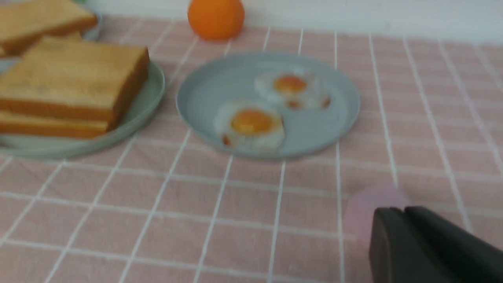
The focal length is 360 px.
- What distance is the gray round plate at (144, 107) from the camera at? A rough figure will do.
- Approximately 0.37 m
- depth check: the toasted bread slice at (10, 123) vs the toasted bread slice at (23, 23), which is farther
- The toasted bread slice at (23, 23)
